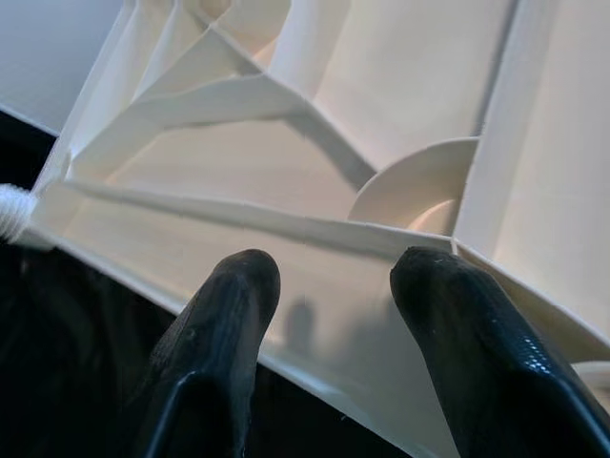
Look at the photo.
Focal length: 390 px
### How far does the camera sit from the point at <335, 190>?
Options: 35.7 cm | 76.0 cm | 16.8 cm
16.8 cm

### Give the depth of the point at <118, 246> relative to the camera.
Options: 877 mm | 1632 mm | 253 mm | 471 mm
253 mm

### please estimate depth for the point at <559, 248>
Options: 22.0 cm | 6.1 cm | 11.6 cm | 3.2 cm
11.6 cm

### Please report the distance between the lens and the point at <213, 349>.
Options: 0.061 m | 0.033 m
0.061 m

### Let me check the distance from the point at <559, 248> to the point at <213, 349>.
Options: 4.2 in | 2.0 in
4.2 in

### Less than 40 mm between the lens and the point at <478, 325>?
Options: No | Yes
No

